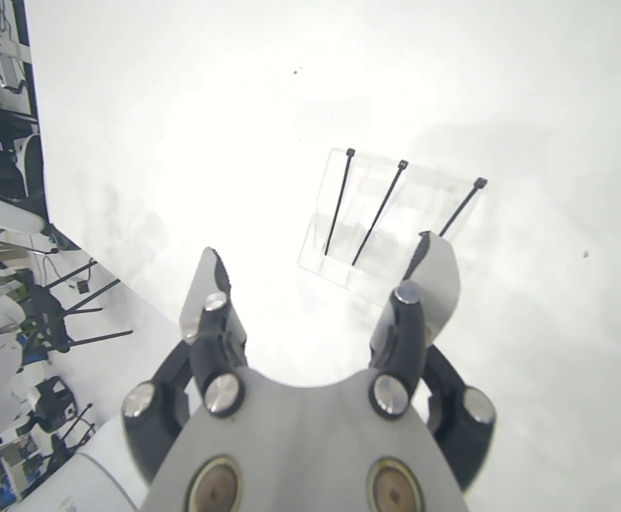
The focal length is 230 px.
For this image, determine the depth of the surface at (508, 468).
about 17.7 centimetres
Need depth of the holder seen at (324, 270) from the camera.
about 21.4 centimetres
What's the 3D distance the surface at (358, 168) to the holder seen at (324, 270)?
about 9.6 centimetres
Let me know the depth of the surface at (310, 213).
about 20.9 centimetres
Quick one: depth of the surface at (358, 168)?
about 18.2 centimetres
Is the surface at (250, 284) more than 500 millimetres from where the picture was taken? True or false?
false
